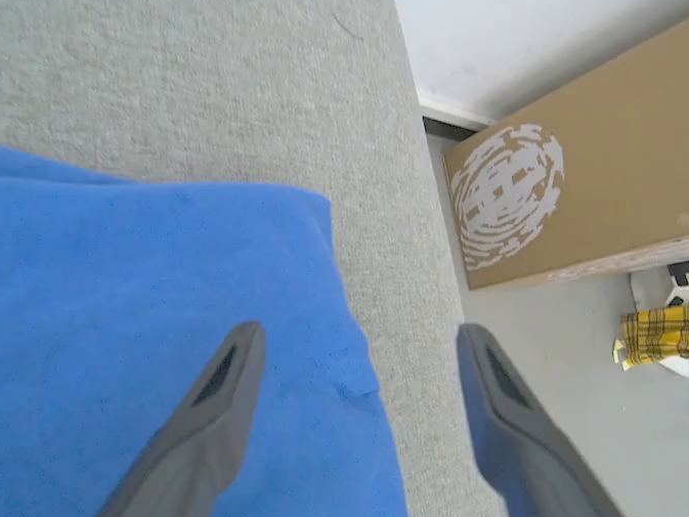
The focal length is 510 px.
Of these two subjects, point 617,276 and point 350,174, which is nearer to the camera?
point 350,174

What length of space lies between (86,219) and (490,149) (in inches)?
27.98

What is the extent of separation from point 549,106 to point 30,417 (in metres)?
0.72

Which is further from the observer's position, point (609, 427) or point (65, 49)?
point (609, 427)

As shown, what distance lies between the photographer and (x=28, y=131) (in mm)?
157

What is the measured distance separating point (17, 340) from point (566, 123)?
0.70m

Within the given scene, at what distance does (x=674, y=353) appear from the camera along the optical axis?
0.94 m

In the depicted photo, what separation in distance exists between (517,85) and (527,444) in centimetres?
76.8

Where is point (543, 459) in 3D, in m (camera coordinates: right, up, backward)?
(0.029, -0.030, -0.073)

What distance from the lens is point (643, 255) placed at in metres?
0.66

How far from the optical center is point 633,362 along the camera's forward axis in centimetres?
101.4

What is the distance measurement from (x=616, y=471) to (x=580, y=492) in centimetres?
107.3

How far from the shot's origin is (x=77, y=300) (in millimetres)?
144

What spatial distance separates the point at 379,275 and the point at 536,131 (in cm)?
57.1

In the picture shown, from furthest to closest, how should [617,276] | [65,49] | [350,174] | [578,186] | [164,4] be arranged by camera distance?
[617,276] → [578,186] → [350,174] → [164,4] → [65,49]

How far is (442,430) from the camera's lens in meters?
0.24

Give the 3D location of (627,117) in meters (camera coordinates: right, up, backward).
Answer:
(0.348, 0.174, -0.615)

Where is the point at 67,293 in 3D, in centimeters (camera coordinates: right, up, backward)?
(-7.8, -1.0, -14.3)

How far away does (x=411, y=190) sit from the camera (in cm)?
27.3

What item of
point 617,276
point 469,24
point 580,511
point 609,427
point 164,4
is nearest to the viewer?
point 580,511

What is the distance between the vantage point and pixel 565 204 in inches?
26.66

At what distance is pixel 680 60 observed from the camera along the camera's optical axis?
1.866 feet
